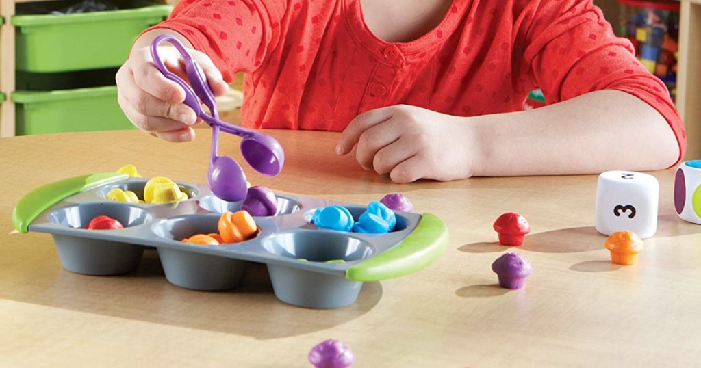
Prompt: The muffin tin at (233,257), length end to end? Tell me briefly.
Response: It's about 1 foot long.

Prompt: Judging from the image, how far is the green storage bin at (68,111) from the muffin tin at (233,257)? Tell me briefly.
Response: I get 5 feet.

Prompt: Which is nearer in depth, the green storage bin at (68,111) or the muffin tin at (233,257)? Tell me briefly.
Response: The muffin tin is the nearer one.

